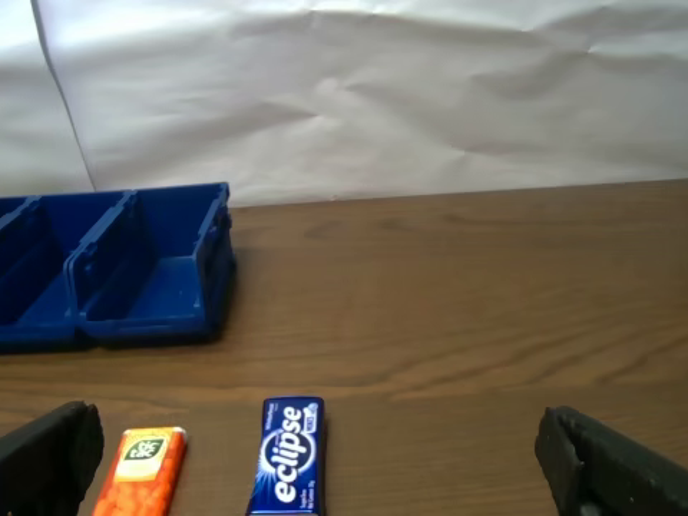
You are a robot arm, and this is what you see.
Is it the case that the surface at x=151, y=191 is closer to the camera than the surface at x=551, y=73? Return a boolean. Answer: true
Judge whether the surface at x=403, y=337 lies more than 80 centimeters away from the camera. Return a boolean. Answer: false
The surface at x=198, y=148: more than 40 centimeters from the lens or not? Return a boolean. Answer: true
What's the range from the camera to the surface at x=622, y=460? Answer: approximately 7.6 centimeters
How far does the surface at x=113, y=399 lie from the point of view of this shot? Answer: approximately 32.3 centimeters
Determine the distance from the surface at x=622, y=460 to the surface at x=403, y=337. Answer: approximately 29.4 centimeters
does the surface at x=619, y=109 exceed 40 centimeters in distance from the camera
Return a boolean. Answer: true
